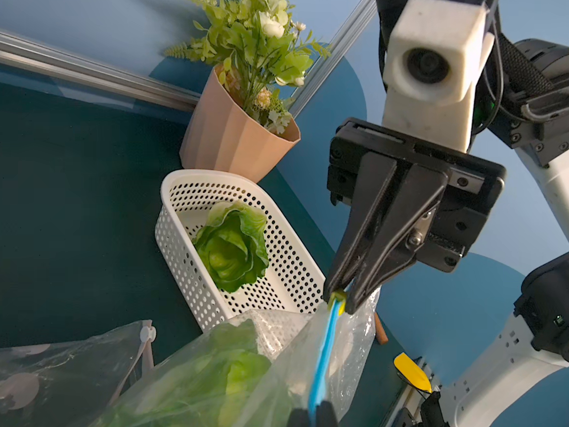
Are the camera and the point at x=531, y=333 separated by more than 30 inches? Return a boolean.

False

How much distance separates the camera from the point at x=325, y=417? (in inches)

3.2

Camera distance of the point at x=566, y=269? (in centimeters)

34.2

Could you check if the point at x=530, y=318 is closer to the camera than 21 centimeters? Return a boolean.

False

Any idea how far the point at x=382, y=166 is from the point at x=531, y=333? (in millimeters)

334

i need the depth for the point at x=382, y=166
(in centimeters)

18.6

